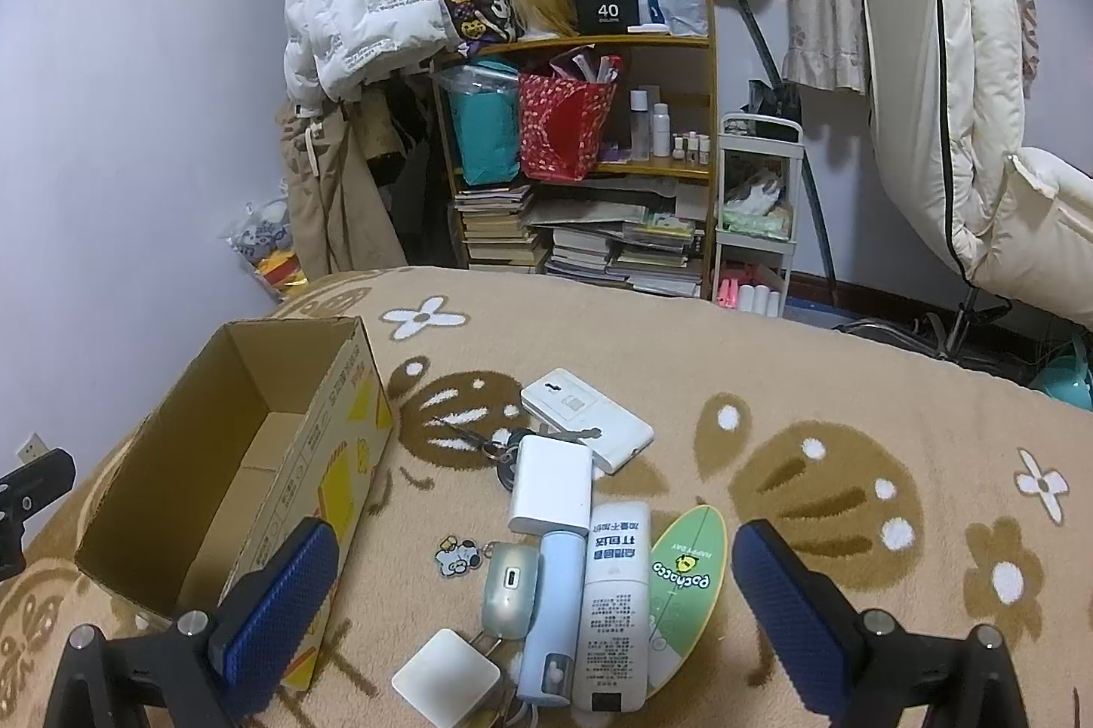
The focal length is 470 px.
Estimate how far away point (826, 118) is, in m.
0.900
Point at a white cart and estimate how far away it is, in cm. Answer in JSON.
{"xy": [756, 212], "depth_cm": 93.5}
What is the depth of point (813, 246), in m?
1.144
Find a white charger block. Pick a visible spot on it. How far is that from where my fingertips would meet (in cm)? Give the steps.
Where the fingertips would meet: at (537, 517), depth ~ 12.9 cm
White charger block: at (550, 483), depth ~ 29.8 cm
Ahead = object depth - fingertip depth = 29.8 - 12.9 = 16.9 cm
Right of the fingertips ~ 1.0 cm
Down from the fingertips ~ 2.5 cm
Straight-line distance = sqrt(ahead**2 + right**2 + down**2) = sqrt(16.9**2 + 1.0**2 + 2.5**2) = 17.1 cm
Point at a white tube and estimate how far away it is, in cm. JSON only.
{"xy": [613, 604], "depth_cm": 24.2}
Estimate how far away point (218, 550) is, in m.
0.290
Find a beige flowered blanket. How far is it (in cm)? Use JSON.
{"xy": [864, 572], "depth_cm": 23.4}
